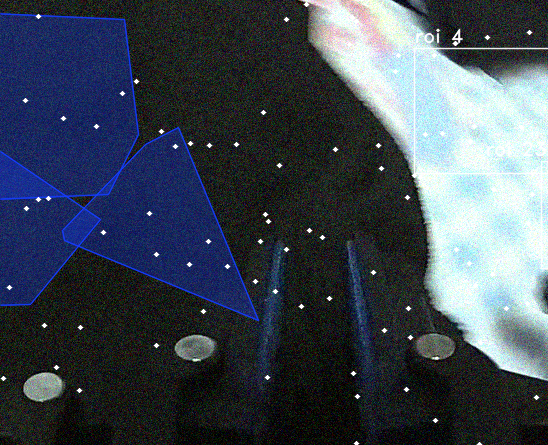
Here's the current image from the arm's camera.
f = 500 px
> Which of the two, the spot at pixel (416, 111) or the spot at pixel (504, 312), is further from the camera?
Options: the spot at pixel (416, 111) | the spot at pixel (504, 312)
the spot at pixel (416, 111)
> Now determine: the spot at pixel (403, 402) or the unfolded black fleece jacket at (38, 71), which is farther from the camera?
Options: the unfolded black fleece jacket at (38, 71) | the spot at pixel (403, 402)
the unfolded black fleece jacket at (38, 71)
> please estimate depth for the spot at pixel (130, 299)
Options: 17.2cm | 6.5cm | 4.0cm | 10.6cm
17.2cm
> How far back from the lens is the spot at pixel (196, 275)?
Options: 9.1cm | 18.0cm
18.0cm
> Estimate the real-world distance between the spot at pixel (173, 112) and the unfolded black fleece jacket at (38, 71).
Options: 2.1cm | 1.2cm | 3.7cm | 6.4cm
6.4cm
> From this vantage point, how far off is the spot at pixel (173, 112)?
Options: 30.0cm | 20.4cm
20.4cm
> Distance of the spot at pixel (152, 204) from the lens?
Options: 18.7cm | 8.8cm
18.7cm
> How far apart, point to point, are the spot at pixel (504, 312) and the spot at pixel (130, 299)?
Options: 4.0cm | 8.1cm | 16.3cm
16.3cm
